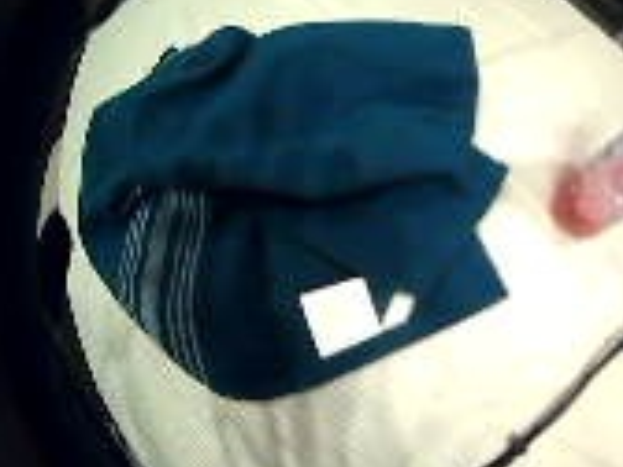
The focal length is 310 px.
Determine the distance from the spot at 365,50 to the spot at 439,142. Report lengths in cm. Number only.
10.2
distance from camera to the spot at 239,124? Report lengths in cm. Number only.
21.3
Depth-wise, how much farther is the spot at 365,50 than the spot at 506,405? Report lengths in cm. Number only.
6.2
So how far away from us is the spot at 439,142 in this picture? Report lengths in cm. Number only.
19.4
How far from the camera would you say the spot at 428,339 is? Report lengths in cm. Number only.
18.1
